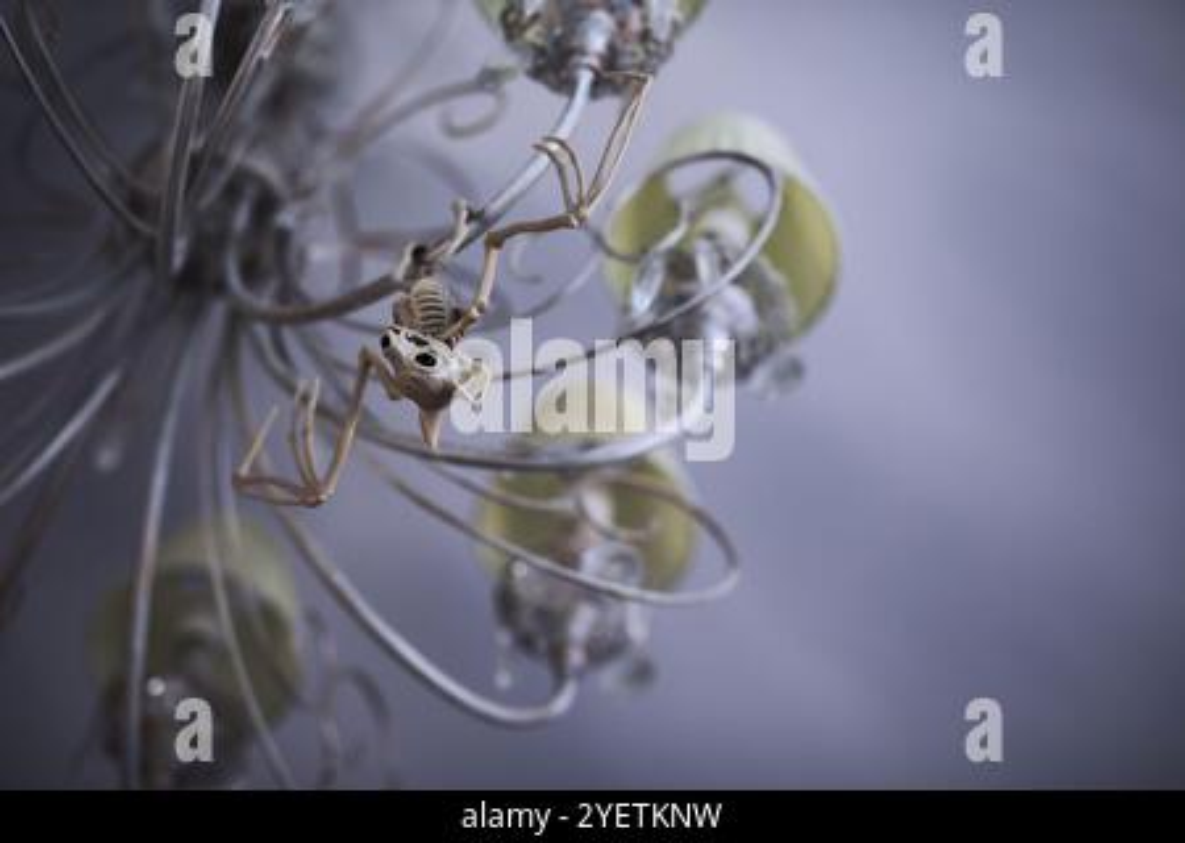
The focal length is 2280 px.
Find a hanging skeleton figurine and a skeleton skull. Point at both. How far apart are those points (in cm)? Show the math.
Hanging skeleton figurine: at (435, 325), depth ≈ 84.7 cm
Skeleton skull: at (433, 375), depth ≈ 83.0 cm
Difference in the image plane ≈ 1.9 cm
Depth difference = 84.7 - 83.0 = 1.7 cm
Total distance = sqrt(difference in the image plane^2 + depth difference^2) = sqrt(1.9^2 + 1.7^2) = 2.5 cm
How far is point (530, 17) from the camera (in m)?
1.013
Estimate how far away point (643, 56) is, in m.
1.033
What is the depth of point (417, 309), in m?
0.848
